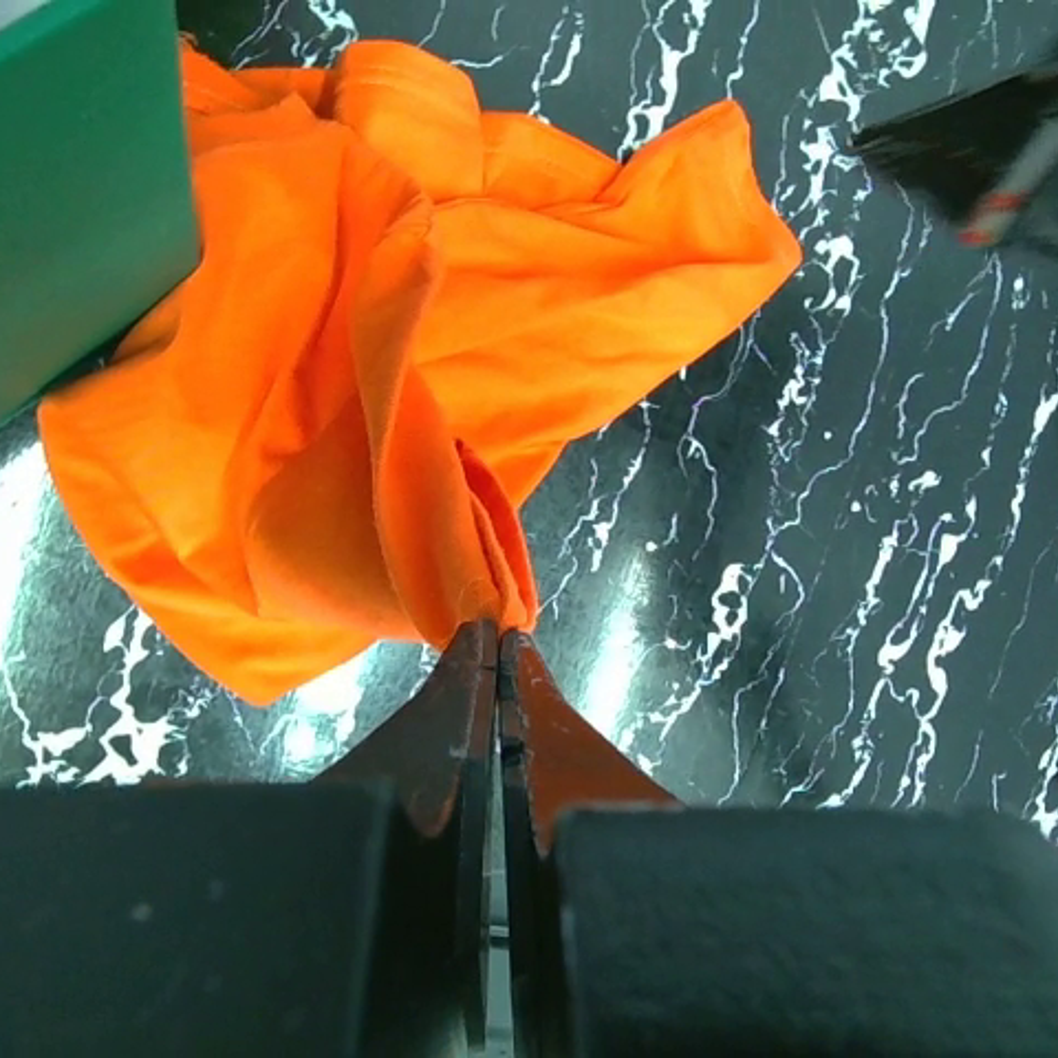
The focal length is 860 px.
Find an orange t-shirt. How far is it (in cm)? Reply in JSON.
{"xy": [541, 287], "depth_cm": 38.9}
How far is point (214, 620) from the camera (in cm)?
35.7
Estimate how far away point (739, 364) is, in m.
0.465
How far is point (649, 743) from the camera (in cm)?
48.8
